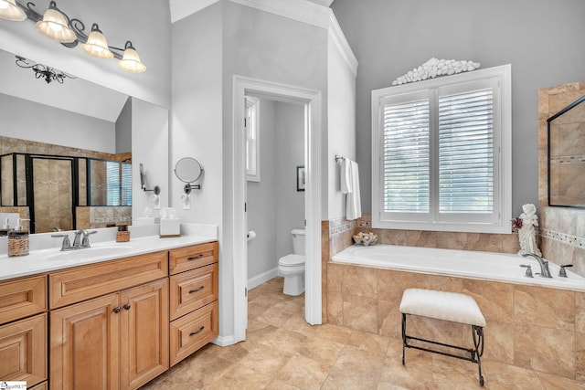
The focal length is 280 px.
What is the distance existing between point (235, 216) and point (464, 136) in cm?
244

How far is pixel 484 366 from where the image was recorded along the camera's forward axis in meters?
1.92

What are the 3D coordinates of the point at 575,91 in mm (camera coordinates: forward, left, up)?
(2463, -2504, 914)

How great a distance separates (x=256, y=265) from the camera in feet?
11.8

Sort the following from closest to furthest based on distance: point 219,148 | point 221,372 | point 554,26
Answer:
point 221,372 → point 219,148 → point 554,26

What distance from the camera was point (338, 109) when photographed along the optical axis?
2809mm

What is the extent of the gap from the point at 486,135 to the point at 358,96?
1.42m

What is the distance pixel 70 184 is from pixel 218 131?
3.37 ft

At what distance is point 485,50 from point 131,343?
3.91 meters

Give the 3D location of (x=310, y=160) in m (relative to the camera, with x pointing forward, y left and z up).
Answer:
(2.52, -0.16, 0.31)

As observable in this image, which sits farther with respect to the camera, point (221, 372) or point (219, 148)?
point (219, 148)

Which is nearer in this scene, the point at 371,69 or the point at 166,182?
the point at 166,182

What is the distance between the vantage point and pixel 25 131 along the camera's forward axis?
162 centimetres

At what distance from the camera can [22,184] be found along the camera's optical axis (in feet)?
5.19

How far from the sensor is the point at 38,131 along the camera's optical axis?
65.9 inches

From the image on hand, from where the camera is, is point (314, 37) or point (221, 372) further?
point (314, 37)

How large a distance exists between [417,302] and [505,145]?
189cm

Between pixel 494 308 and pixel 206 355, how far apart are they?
2.10m

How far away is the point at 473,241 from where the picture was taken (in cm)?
287

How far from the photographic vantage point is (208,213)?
2.21 meters

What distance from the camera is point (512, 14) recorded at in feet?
9.00

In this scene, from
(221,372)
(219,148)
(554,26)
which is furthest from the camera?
(554,26)

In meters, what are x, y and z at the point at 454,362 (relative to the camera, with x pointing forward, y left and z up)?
(1.97, -1.15, -1.19)
